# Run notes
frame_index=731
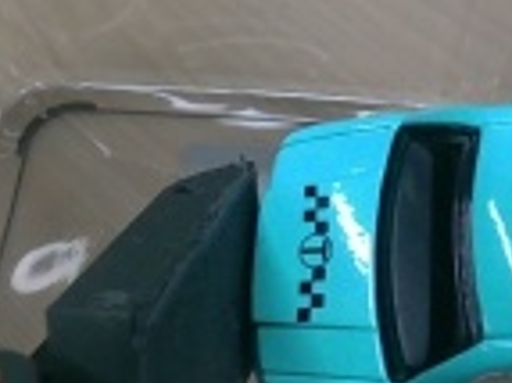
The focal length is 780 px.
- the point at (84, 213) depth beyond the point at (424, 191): 23cm.
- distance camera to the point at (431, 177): 8cm.
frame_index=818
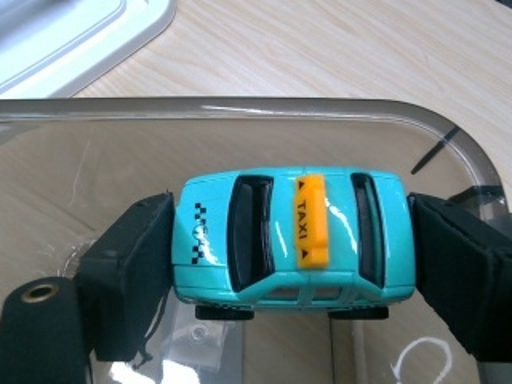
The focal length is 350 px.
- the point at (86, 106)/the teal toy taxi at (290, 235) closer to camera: The teal toy taxi at (290, 235).
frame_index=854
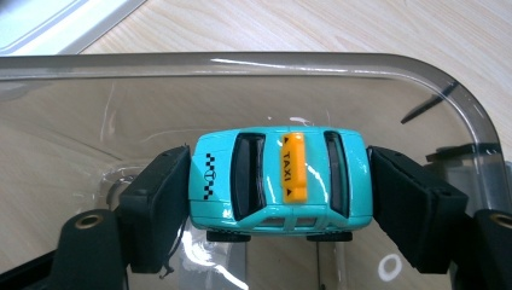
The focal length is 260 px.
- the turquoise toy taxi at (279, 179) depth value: 8cm.
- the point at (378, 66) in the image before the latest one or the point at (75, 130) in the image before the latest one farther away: The point at (378, 66) in the image before the latest one.
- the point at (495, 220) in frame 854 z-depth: 6cm.
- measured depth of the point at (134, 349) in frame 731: 7cm.
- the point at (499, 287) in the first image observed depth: 8cm.
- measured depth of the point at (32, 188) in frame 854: 22cm.
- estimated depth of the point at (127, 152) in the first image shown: 32cm.
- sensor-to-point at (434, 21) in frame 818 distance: 31cm.
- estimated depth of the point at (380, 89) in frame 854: 10cm.
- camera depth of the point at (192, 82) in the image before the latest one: 29cm.
